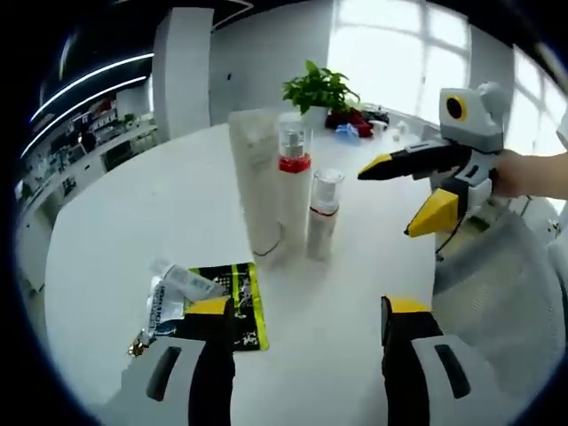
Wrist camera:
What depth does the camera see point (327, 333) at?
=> Around 17.6 cm.
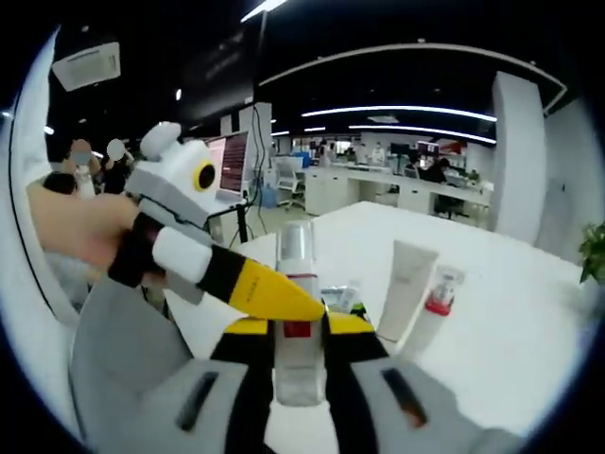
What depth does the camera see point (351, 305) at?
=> Around 33.0 cm.
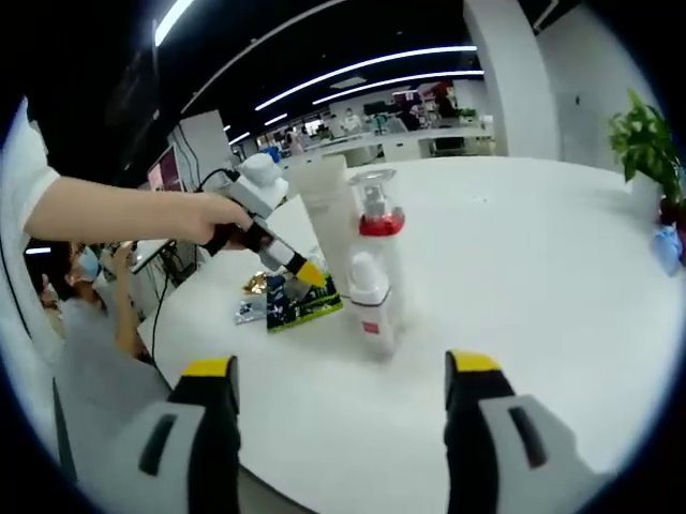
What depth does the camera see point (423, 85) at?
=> Around 413.1 cm.
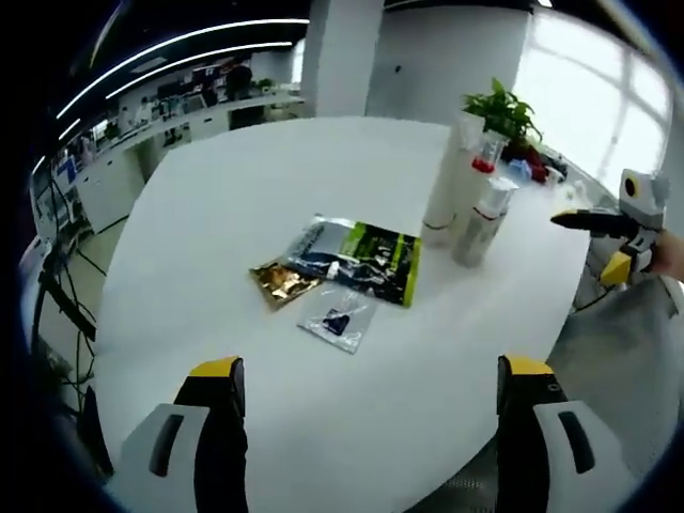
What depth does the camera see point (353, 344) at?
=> Around 19.8 cm.
